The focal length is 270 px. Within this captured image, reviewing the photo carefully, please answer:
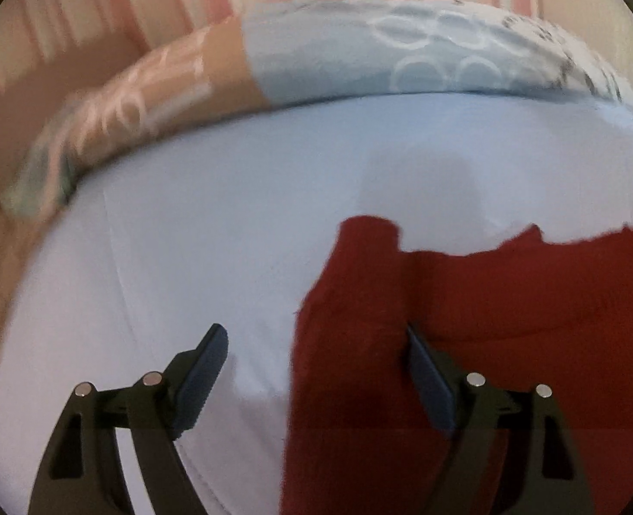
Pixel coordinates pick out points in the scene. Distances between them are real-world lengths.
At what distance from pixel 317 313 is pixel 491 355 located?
0.082 metres

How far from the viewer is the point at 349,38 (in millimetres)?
282

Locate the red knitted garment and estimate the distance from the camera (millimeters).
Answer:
[461, 314], 109 millimeters

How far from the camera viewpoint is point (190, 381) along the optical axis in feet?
0.244

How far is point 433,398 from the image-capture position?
73 mm

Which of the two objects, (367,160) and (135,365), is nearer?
(135,365)

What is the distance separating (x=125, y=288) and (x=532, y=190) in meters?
0.377

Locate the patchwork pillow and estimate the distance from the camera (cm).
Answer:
(353, 63), 29.9 cm

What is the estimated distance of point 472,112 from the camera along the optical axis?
0.268 m

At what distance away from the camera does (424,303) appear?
0.383ft

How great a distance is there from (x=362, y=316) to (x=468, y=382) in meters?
0.047

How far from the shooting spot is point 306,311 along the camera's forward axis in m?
0.105

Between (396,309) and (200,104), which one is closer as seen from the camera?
(396,309)

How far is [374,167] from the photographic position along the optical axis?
0.226 meters

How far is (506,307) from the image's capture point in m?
0.105

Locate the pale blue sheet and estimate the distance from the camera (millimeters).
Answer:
[180, 236], 225 millimeters

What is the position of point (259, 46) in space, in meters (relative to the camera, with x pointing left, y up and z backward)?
(0.084, 0.317, -0.302)

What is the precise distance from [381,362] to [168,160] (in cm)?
41.3

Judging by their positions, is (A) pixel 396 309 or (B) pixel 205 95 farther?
(B) pixel 205 95

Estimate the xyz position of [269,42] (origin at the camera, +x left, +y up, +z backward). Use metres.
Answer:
(0.069, 0.322, -0.299)
